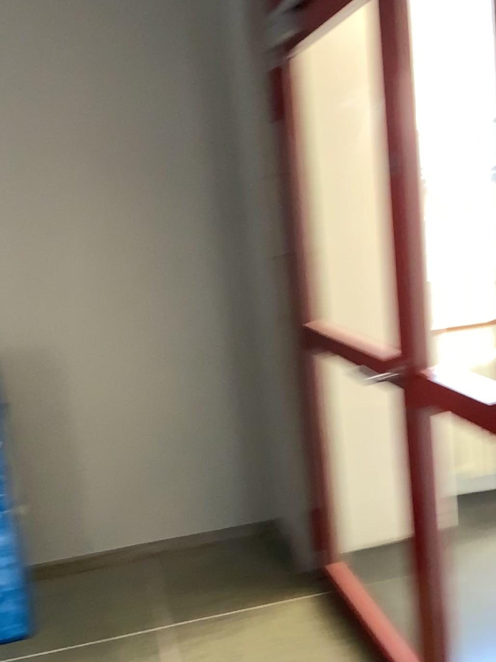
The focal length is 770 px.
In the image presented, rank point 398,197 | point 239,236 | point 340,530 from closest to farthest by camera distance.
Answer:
point 398,197 < point 340,530 < point 239,236

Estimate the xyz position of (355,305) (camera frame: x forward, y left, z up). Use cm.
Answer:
(325, -45, 11)

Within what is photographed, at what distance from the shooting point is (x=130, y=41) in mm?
3285

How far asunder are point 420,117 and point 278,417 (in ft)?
5.76

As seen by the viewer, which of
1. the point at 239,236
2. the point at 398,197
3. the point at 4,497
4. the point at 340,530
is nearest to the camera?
the point at 398,197

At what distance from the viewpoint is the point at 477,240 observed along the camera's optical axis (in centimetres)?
402

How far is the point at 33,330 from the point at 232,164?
114 centimetres

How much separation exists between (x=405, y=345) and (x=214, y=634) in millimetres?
1445

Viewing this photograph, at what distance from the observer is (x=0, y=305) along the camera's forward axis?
332cm

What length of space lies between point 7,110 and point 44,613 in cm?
207

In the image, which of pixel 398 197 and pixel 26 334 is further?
pixel 26 334

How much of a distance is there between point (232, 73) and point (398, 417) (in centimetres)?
167

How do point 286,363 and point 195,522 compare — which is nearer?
point 286,363

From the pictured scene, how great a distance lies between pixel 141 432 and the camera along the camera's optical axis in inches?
139

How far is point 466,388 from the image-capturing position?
1817mm

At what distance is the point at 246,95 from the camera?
3.38 meters

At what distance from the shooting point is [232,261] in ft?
11.5

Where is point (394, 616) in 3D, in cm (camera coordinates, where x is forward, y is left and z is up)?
(281, -54, -105)

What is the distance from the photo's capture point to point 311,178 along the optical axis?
3.15 metres

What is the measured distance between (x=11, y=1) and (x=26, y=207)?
0.82 metres

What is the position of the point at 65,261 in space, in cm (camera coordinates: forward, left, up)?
(335, 79, 30)

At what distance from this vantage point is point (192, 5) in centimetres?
332

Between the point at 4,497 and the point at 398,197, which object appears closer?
the point at 398,197
